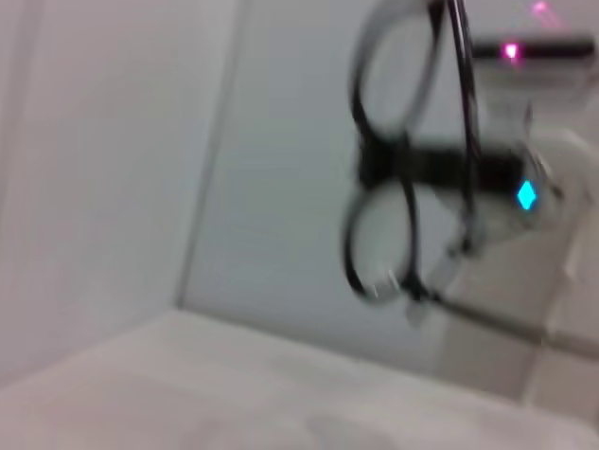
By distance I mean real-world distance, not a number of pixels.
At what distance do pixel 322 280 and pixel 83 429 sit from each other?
1.267 ft

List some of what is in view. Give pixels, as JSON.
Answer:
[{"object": "glasses", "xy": [379, 235]}]

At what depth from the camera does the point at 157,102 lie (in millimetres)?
652

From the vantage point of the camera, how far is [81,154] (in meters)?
0.540

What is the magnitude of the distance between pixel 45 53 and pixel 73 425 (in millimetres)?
305

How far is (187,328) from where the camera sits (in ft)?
2.444

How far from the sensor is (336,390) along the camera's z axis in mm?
650

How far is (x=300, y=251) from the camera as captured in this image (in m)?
0.793

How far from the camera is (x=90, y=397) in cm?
53.4

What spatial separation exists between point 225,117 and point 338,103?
0.505ft

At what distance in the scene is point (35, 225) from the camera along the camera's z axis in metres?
0.502

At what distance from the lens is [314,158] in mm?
773

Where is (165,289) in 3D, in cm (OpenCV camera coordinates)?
(-18.8, 9.0, 80.6)

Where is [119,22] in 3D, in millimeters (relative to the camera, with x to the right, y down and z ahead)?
(-168, -190, 542)

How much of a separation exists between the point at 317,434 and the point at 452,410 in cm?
19.8

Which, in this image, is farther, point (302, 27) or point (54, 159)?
point (302, 27)
